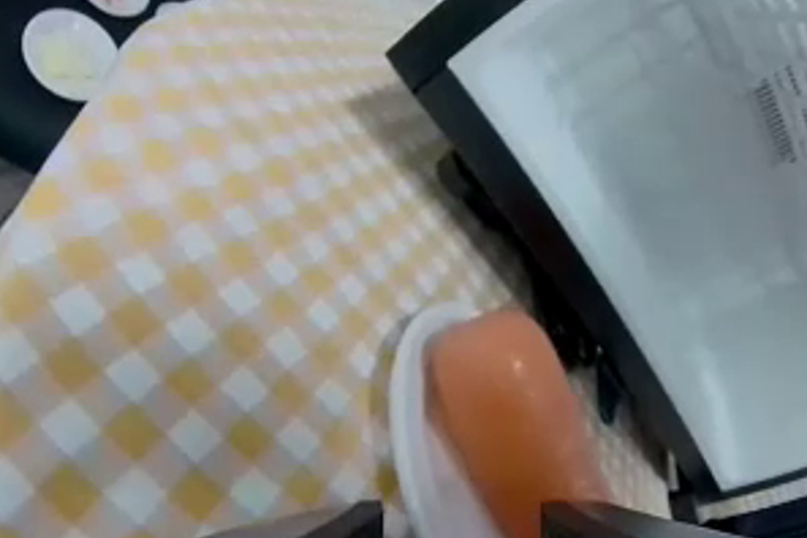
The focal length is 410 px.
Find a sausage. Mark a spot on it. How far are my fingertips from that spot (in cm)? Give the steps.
Where the fingertips would meet: at (485, 492), depth ≈ 11.0 cm
Sausage: at (517, 425), depth ≈ 13.0 cm
Forward = object depth − fingertip depth = 13.0 − 11.0 = 2.0 cm
Right of the fingertips ≈ 1.2 cm
Down from the fingertips ≈ -1.4 cm
Distance = √(forward² + right² + down²) = √(2.0² + 1.2² + (-1.4)²) = 2.7 cm
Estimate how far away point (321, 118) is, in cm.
17.9
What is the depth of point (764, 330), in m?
0.361
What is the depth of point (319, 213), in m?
0.153
